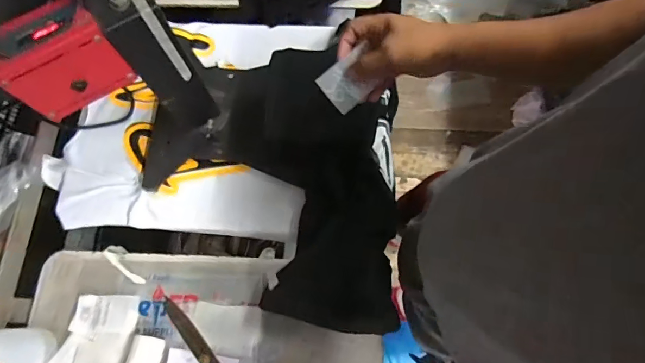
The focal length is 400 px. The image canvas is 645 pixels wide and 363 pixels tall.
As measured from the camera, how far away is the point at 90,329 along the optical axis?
2.015 ft

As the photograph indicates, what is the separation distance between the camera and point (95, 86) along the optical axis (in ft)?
1.603

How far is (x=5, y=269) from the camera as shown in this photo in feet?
2.149

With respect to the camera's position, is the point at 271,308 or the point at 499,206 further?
the point at 271,308

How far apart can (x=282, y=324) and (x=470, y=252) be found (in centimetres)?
37.6

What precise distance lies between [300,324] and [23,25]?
1.758 feet

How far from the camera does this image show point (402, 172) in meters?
1.544

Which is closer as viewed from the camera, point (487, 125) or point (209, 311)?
point (209, 311)

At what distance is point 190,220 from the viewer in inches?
26.90

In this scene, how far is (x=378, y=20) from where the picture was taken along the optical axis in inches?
18.81

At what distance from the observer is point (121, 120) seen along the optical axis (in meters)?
0.724

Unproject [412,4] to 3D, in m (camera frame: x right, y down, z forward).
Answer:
(0.393, -0.768, 1.732)

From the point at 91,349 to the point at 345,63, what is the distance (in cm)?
55.7

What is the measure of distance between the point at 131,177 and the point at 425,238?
20.35 inches

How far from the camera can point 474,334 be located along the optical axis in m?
0.351

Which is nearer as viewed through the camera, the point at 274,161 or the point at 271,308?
the point at 271,308

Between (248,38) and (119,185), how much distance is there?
36.8 cm

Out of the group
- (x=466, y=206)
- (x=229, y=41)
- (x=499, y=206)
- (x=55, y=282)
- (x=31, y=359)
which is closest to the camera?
(x=499, y=206)

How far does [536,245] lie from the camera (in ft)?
0.906

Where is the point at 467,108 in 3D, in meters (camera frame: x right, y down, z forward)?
(0.566, -0.284, 1.559)

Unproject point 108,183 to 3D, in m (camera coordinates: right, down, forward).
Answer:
(-0.372, 0.003, 0.695)

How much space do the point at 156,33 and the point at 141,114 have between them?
0.292 m

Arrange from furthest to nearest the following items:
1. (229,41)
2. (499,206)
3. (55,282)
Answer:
(229,41) > (55,282) > (499,206)
